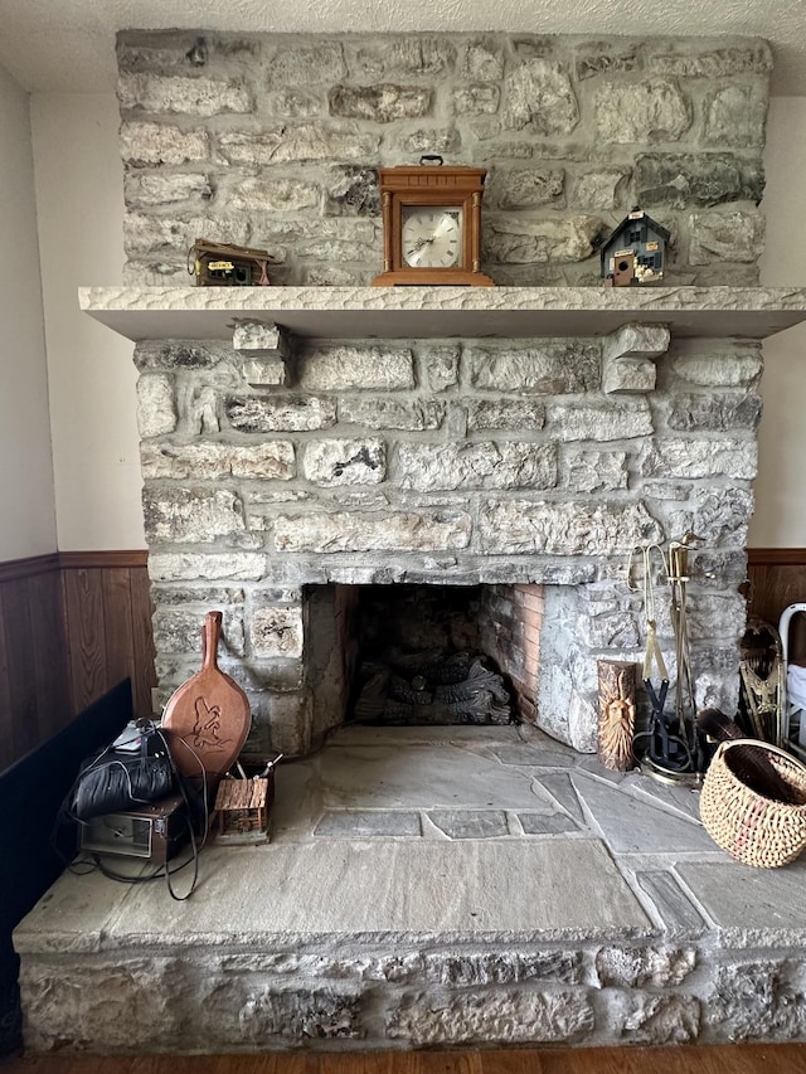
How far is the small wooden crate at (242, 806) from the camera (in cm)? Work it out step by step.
Opposite edges: (241, 776), (241, 844)
Physical size ≈ 17.2 cm
Size in pixels = 844 - 776 = 68 px
Focal length ≈ 540 px
Distance = focal length · physical size / size in pixels = 540 · 17.2 / 68 = 136.6 cm
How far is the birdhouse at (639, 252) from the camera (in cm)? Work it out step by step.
Opposite edges: (637, 208), (637, 285)
Physical size ≈ 20.4 cm
Size in pixels = 285 - 208 = 77 px
Distance = focal length · physical size / size in pixels = 540 · 20.4 / 77 = 143.1 cm
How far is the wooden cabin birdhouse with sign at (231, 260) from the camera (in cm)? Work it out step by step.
Opposite edges: (188, 259), (268, 271)
Physical size ≈ 21.6 cm
Size in pixels = √((268 - 188)² + (271 - 259)²) = 81 px
Distance = focal length · physical size / size in pixels = 540 · 21.6 / 81 = 144.0 cm
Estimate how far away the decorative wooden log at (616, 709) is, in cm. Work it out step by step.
Opposite edges: (617, 661), (616, 772)
Physical size ≈ 34.4 cm
Size in pixels = √((617 - 616)² + (772 - 661)²) = 111 px
Distance = focal length · physical size / size in pixels = 540 · 34.4 / 111 = 167.4 cm
